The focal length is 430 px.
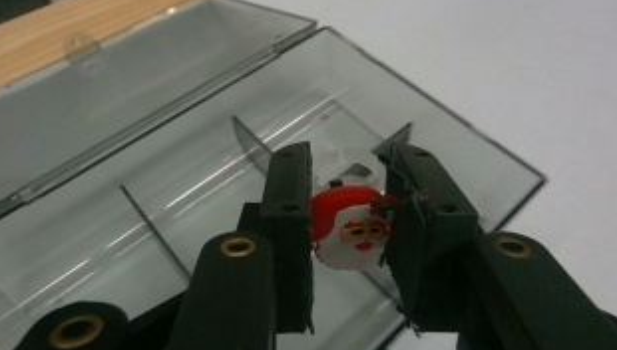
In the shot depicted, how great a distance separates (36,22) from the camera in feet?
1.033

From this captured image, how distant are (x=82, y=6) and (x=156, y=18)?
0.281ft

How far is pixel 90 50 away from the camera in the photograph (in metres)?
0.262

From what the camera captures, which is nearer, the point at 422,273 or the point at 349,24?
the point at 422,273

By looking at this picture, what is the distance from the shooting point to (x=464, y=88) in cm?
24.6

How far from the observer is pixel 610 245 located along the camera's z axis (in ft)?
0.631

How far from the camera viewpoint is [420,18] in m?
0.281

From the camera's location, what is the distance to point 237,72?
0.632 ft

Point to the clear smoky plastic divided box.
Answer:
[134,174]

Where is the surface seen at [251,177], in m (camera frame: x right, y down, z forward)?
(-0.027, 0.001, 0.209)

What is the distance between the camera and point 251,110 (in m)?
0.214

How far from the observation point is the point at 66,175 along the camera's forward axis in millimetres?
164

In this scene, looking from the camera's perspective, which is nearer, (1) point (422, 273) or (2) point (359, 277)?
(1) point (422, 273)

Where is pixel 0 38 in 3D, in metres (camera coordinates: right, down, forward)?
(-0.224, -0.099, 0.307)

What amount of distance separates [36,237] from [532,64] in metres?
0.274

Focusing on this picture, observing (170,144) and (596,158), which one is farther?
(596,158)

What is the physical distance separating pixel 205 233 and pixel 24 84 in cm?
15.4

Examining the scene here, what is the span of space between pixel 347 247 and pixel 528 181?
0.107 metres
